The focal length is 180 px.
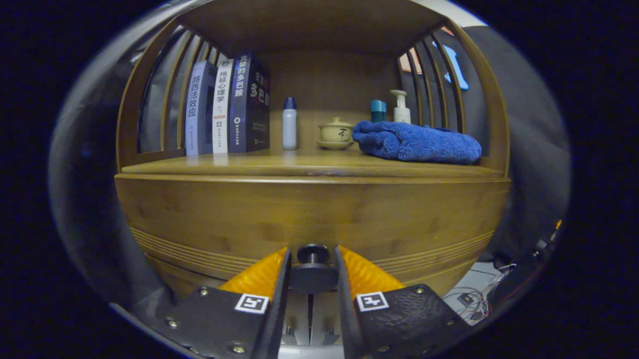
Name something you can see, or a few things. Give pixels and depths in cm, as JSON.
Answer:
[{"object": "tabletop", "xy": [310, 167], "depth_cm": 13.6}, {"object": "dark drawer knob", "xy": [312, 253], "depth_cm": 13.0}]

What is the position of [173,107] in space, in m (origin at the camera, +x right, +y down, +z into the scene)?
(-0.281, -0.164, 0.230)

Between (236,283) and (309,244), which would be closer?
(236,283)

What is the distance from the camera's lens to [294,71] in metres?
0.42

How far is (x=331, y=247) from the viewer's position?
0.14 meters

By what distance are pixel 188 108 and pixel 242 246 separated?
334 mm

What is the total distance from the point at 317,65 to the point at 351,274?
1.826ft

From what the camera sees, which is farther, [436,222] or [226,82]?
[226,82]

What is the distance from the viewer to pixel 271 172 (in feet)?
0.44

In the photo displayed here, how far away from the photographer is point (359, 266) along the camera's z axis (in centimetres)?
10.6

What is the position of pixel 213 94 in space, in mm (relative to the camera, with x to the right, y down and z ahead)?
(-232, -217, 302)

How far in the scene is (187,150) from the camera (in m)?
0.28

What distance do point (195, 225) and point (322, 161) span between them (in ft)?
0.46

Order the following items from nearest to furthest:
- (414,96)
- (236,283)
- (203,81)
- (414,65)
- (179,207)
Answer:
(236,283) → (179,207) → (203,81) → (414,65) → (414,96)

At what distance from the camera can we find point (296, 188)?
0.13m

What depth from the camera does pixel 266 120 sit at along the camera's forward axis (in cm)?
43.1

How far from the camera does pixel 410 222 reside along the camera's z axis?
0.14 metres

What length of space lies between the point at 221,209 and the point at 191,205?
1.27 inches
